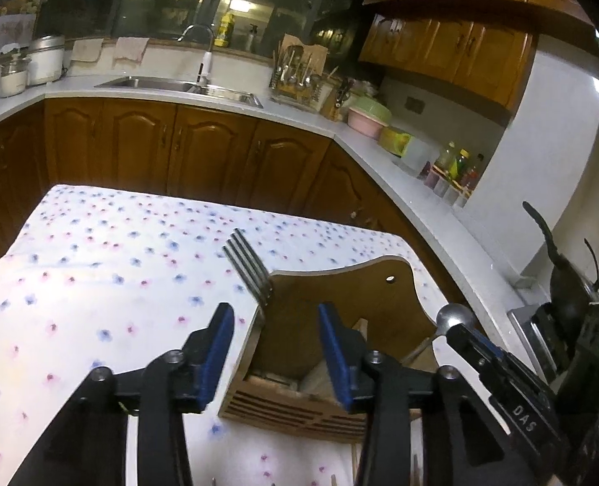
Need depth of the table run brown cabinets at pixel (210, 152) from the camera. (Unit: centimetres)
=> 104
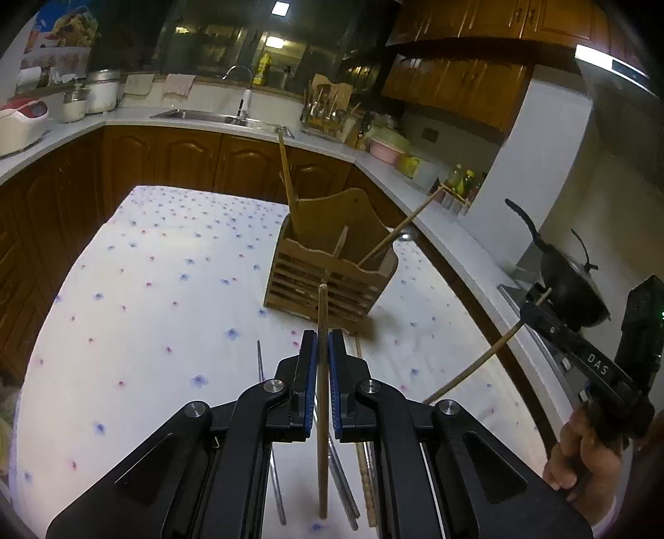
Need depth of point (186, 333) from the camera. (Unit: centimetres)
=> 28
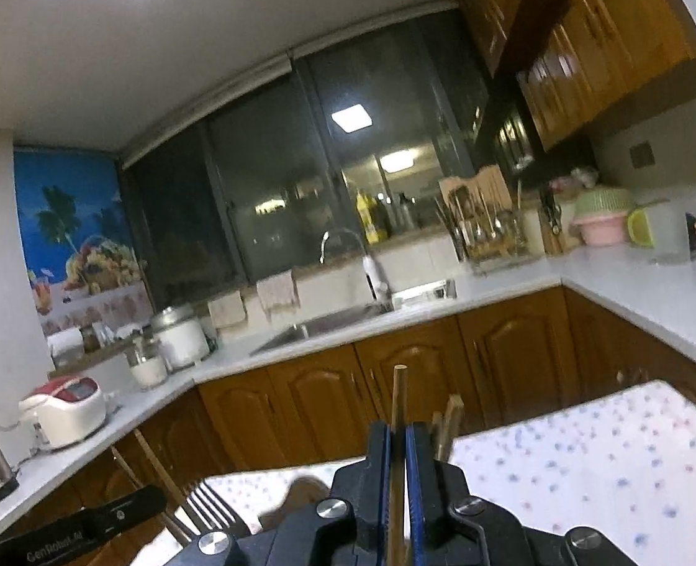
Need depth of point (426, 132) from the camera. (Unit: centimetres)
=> 178
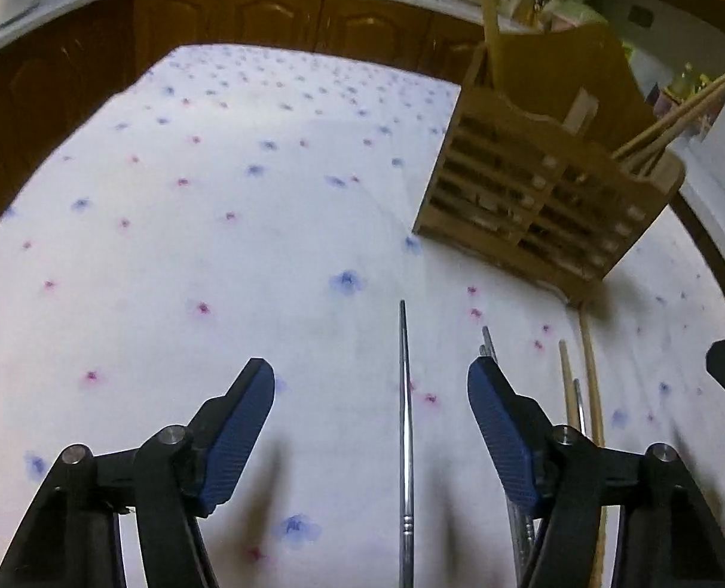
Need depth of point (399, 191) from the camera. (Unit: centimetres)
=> 28
